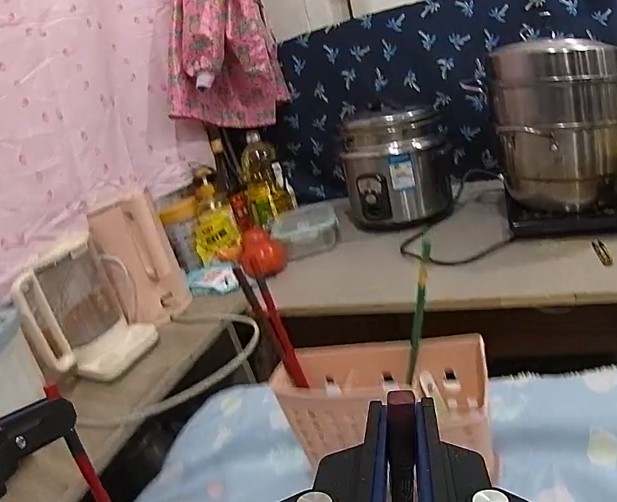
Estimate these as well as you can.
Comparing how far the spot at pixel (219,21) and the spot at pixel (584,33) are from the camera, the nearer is the spot at pixel (584,33).
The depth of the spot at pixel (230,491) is forty-six centimetres.
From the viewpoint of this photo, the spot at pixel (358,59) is one hundred fifteen centimetres away.
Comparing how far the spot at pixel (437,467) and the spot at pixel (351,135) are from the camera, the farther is the spot at pixel (351,135).
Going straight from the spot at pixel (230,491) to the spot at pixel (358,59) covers one hundred eight centimetres.
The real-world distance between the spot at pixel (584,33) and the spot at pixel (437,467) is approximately one hundred eighteen centimetres.
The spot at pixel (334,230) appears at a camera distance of one hundred one centimetres.
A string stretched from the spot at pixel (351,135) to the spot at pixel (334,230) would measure twenty-two centimetres.
